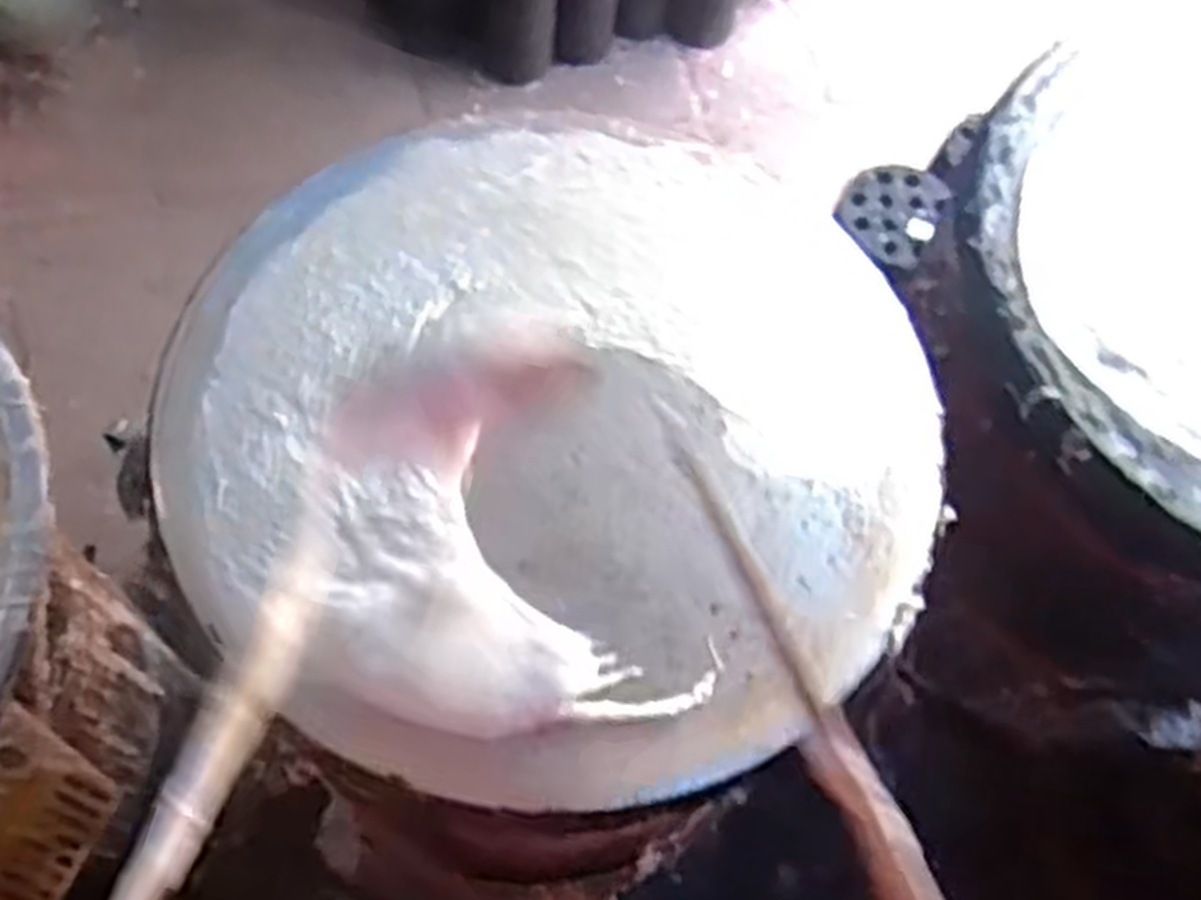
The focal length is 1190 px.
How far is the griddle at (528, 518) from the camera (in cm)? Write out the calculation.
Edges: (147, 463), (944, 463)
True size ≈ 38.2 cm
Size in the image = 944 - 147 = 797 px
Depth = focal length * true size / size in the image = 1190 * 38.2 / 797 = 57.0 cm
